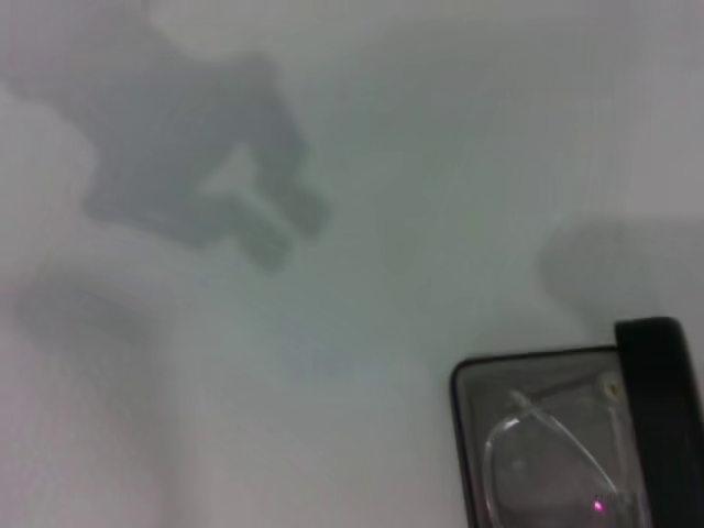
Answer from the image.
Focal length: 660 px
How far away from the viewer does the case seen at 539,440 sit in millimetres? Reply in plain English. Relative to the camera, the case seen at 539,440 sits at a depth of 236 mm.
How far away from the viewer does the spot at 101,226 sit in millimetres? Reply in plain English. Relative to the camera, the spot at 101,226 sits at a depth of 263 mm.
How far away from the viewer does the spot at 569,389 sit in millimetres? Reply in plain English. Relative to the camera, the spot at 569,389 sits at a depth of 240 mm.
How far away from the viewer does the spot at 149,382 sit in millimetres? Reply in plain English. Relative to the camera, the spot at 149,382 sits at a depth of 248 mm.
How far away from the viewer does the spot at 142,91 sit in millimetres? Reply in plain English. Relative to the camera, the spot at 142,91 sits at a depth of 278 mm.
How far away from the viewer does the spot at 596,99 sit in millimetres? Reply in plain English. Relative to the camera, the spot at 596,99 sits at a depth of 275 mm.
How distant is the spot at 594,480 from the case seen at 539,440 in millimetres? Reply in plain English. The actual distance between the case seen at 539,440 and the spot at 594,480 is close to 22 mm.
